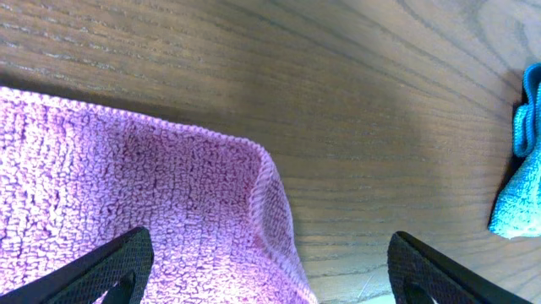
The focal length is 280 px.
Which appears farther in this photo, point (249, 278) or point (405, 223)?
point (405, 223)

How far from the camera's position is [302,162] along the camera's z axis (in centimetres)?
15.1

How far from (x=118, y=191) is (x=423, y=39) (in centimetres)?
21.3

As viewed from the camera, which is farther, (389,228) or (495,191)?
(495,191)

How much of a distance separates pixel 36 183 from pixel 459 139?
0.258 meters

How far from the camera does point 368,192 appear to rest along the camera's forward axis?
17.1 centimetres

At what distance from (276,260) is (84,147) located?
0.097m

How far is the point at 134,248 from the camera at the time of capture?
0.084 metres

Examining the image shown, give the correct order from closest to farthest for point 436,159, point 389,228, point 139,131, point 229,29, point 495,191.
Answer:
point 139,131, point 229,29, point 389,228, point 436,159, point 495,191

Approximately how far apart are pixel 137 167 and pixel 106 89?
1.36 inches

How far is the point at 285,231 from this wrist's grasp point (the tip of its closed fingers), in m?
0.045

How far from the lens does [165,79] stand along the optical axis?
122mm

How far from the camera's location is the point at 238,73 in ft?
0.447

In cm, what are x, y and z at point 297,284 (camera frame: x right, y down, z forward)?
(1.5, 6.8, 13.9)

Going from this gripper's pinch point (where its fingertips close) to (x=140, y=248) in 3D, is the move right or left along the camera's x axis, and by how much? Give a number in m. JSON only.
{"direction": "left", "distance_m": 0.041}

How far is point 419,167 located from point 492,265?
4.78 inches

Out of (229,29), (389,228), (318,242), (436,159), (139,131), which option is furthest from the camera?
(436,159)

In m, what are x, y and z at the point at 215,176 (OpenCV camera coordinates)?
(-0.024, 0.012, 0.125)

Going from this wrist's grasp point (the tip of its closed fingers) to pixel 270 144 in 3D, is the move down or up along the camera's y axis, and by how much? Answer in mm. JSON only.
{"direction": "up", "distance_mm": 38}

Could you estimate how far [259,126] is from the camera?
140 millimetres

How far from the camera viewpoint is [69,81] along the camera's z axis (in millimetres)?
107

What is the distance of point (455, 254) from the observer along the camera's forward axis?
0.206 meters

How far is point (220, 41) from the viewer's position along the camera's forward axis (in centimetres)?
13.2

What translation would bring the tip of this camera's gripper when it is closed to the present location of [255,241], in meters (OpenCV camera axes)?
(-0.006, 0.009, 0.036)

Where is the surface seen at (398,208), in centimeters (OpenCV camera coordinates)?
(8.7, 3.8, 18.1)

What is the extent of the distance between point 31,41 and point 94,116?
0.116ft
